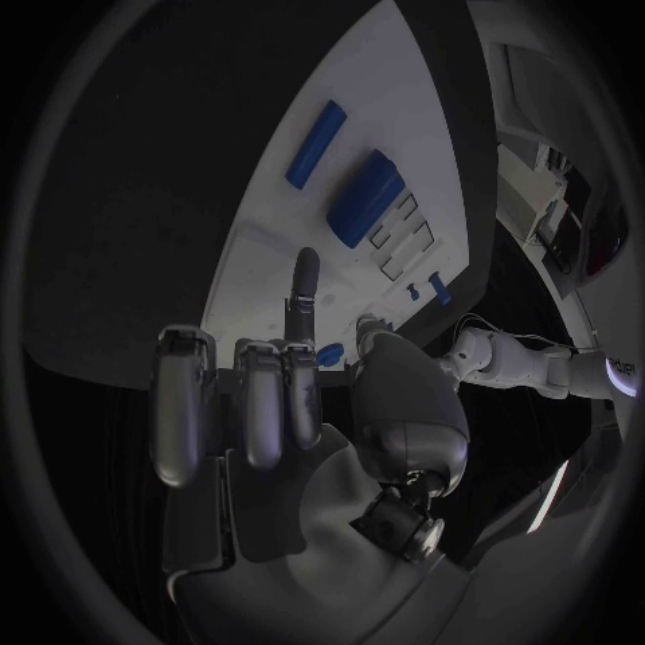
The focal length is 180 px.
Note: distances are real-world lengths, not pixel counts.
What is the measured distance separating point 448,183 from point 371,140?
0.113 m

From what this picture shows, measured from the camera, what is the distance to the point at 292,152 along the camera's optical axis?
0.103 metres

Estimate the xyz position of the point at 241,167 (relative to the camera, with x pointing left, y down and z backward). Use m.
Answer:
(0.053, -0.085, -0.101)

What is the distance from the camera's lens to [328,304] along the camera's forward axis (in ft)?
0.726

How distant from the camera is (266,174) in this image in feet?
0.354

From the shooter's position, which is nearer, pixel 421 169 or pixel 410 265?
pixel 421 169

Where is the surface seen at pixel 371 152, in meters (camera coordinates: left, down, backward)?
(-0.042, -0.107, -0.116)

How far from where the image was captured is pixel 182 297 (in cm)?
15.6

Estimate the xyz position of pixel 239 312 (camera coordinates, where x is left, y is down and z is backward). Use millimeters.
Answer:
(82, -7, -180)

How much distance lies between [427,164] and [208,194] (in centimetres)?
19.3

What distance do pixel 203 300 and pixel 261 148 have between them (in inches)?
5.25

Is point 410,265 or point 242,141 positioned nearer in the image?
point 242,141

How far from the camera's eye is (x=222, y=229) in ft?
0.418

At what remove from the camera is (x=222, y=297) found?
15.7cm

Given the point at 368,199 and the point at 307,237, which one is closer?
the point at 368,199

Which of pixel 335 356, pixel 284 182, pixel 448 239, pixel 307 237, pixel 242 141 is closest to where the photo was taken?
pixel 242 141

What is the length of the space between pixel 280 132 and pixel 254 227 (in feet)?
0.207

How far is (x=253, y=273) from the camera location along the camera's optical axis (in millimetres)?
151

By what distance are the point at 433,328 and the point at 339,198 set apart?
551 mm

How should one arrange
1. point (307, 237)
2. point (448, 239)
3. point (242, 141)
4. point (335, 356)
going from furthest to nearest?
point (335, 356)
point (448, 239)
point (307, 237)
point (242, 141)

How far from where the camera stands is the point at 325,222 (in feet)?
0.500

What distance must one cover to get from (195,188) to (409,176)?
0.592 feet

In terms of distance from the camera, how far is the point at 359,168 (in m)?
0.125
